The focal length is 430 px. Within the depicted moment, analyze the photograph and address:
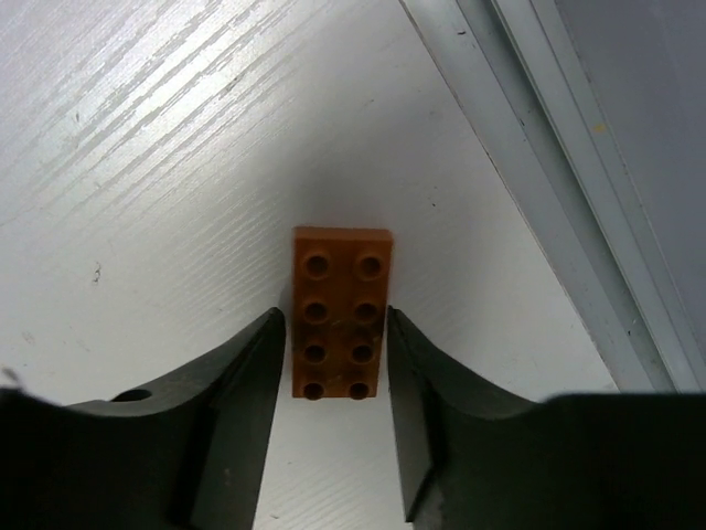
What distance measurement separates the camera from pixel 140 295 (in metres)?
0.15

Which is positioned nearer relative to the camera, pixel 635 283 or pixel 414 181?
pixel 414 181

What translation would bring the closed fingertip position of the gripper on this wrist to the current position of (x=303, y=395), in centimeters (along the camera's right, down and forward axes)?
(-1.2, 2.8, 0.7)

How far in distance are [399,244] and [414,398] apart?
77 millimetres

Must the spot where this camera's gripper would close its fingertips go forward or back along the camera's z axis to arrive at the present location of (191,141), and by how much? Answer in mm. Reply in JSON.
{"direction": "back", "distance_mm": 23}

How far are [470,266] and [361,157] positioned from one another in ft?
0.18

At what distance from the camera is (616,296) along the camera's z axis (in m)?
0.17

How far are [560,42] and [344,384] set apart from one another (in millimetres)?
133

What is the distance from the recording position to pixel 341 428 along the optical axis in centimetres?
18.1

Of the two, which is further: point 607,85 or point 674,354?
point 674,354

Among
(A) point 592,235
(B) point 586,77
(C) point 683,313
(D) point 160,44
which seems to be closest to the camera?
(D) point 160,44

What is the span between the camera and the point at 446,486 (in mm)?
62

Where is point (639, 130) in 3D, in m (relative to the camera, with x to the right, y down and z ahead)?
(0.095, -0.047, 0.142)

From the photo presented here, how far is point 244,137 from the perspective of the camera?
5.01 inches

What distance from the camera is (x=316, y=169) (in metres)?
0.13

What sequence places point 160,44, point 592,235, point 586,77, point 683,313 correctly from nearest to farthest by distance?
1. point 160,44
2. point 586,77
3. point 592,235
4. point 683,313

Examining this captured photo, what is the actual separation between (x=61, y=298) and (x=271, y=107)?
0.313 feet

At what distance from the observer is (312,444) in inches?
7.21

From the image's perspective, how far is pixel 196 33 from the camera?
0.11 metres

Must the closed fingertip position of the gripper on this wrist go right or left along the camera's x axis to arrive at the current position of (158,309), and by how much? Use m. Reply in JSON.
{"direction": "left", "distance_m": 0.061}

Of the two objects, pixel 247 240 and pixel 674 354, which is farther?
pixel 674 354

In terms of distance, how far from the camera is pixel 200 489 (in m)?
0.07

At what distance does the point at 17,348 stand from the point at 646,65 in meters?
0.23

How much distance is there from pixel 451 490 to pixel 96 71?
13.2 centimetres

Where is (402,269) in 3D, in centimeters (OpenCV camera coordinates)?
(1.7, -0.1, 15.1)

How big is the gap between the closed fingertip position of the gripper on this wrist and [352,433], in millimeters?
62

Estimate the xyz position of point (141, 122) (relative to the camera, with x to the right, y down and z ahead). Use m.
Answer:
(-0.060, -0.043, 0.122)
